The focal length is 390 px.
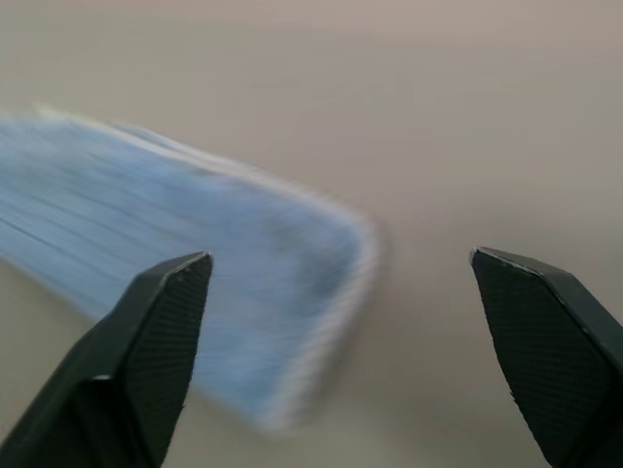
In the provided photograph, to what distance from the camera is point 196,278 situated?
9.1 centimetres

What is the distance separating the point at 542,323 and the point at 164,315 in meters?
0.071

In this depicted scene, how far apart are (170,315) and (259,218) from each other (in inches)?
4.40

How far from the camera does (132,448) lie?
0.204 ft

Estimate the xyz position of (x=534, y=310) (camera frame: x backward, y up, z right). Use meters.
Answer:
(-0.074, -0.015, 0.044)

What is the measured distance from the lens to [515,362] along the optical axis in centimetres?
8.1

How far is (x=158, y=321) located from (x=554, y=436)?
0.074m

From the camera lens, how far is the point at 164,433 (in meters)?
0.070

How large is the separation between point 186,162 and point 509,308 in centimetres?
18.4

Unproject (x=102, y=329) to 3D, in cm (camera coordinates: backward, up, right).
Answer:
(-6.2, -1.6, -3.3)

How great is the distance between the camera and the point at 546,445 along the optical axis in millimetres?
70

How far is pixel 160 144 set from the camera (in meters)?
0.230

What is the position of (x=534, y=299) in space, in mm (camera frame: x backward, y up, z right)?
(-74, -13, 44)

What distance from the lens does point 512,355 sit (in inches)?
3.25

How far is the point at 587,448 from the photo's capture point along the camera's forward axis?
0.061 meters

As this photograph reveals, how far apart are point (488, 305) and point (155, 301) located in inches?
3.00

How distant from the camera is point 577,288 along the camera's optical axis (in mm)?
70
